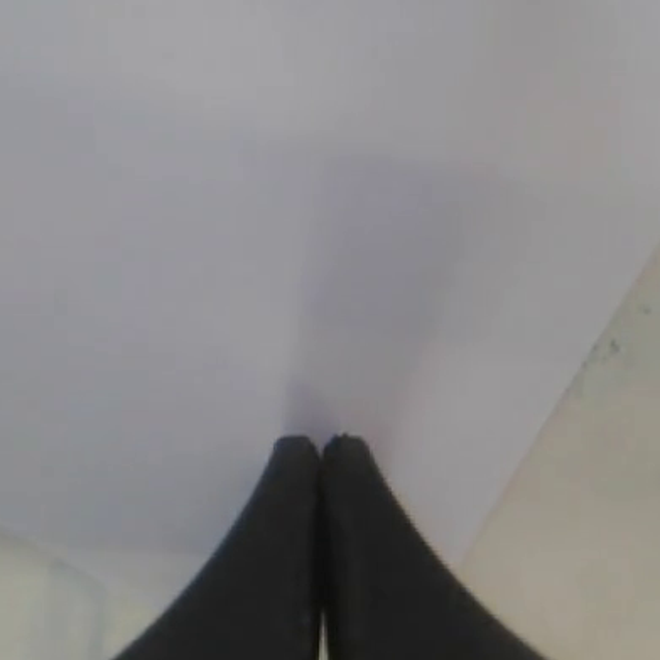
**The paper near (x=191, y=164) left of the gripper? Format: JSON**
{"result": true}

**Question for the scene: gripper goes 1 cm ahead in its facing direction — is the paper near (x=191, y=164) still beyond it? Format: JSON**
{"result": true}

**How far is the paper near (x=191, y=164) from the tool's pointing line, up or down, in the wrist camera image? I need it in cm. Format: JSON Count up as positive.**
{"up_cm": 4}

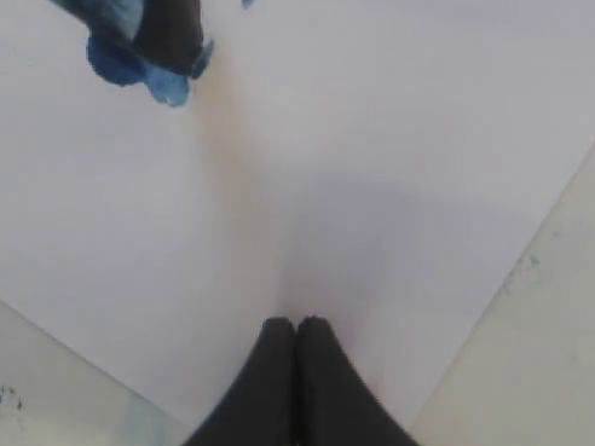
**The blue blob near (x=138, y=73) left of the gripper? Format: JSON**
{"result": true}

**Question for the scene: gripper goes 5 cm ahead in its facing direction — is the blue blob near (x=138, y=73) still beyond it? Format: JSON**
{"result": false}

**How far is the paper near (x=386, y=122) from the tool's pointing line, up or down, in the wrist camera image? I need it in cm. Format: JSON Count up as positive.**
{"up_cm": 4}

